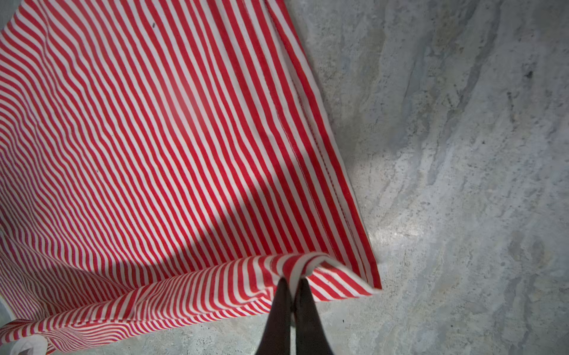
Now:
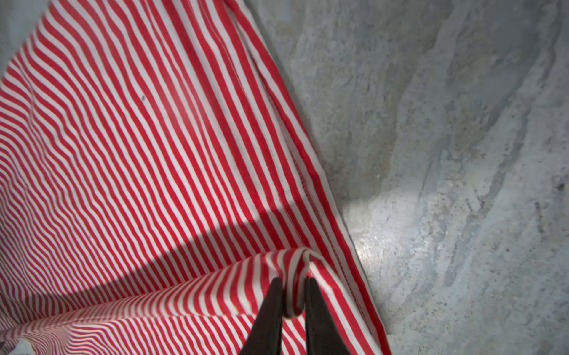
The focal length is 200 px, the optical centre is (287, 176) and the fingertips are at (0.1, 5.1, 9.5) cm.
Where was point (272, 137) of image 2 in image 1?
[273, 57]
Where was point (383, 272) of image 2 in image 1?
[372, 176]
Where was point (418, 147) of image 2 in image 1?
[404, 46]
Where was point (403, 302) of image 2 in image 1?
[390, 206]
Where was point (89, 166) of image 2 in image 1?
[99, 98]
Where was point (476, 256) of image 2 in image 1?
[456, 151]
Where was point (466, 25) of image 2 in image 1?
out of view
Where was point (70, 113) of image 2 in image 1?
[82, 43]
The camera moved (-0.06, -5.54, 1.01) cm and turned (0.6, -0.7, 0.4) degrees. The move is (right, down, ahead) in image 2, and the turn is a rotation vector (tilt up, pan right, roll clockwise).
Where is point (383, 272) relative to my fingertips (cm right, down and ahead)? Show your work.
Same point in image 1: (372, 176)
Lens distortion: small
Corrected for the turn = (372, 176) rotated by (-0.6, 0.7, -0.4) degrees = (375, 177)
Parallax in y = 177 - 272 = -95 px
Pixels from centre = 177 - 176 = 1 px
Depth = (focal length × move down - pixels from centre × move ahead) / parallax = (200 × (-5.54) - 1 × 1.01) / (-95) = (-1108 - 1.01) / (-95) = -1109.01 / (-95) = 11.7 cm
Right of the camera ≈ 5.6 cm
Down from the camera ≈ 5.3 cm
Offset = (right, down, depth) - fingertips = (5.6, 5.3, 11.7) - (0.1, 5.1, 9.5) = (5.5, 0.2, 2.2) cm
Would closing now pinch that exact spot? no
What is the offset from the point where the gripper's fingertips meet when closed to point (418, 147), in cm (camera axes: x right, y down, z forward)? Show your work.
Same point in image 1: (404, 46)
Lens distortion: small
Corrected for the turn = (404, 46) rotated by (-0.6, 0.7, -0.4) degrees = (406, 47)
Parallax in y = 47 - 147 = -100 px
Pixels from centre = 47 - 176 = -129 px
Depth = (focal length × move down - pixels from centre × move ahead) / parallax = (200 × (-5.54) - (-129) × 1.01) / (-100) = (-1108 - (-130.29)) / (-100) = -977.71 / (-100) = 9.8 cm
Right of the camera = (x - centre x) × depth / focal length = (418 - 287) × 9.8 / 200 = 6.4 cm
Down from the camera = (y - centre y) × depth / focal length = (147 - 176) × 9.8 / 200 = -1.4 cm
Offset = (right, down, depth) - fingertips = (6.4, -1.4, 9.8) - (0.1, 5.1, 9.5) = (6.3, -6.5, 0.3) cm
Would closing now pinch that exact spot? no
